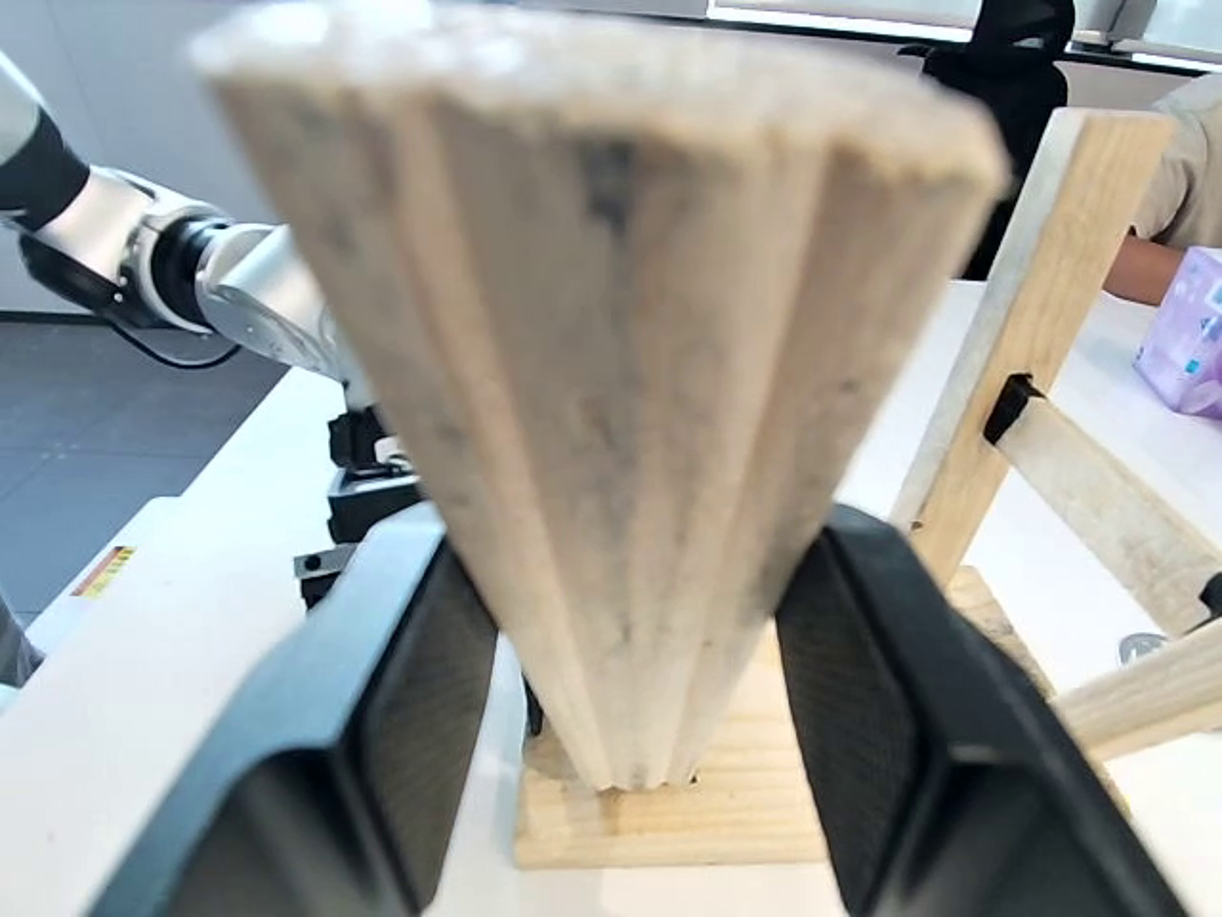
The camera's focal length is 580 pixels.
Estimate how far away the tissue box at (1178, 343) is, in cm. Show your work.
Real size ≈ 12.8 cm
Edge pixels: (1178, 274), (1178, 411)
Size in the image = 411 - 274 = 137 px
Distance from the camera = focal length × real size / size in the image = 580 × 12.8 / 137 = 54.2 cm
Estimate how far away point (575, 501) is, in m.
0.061
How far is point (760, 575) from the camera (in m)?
0.075
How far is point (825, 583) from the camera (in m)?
0.069
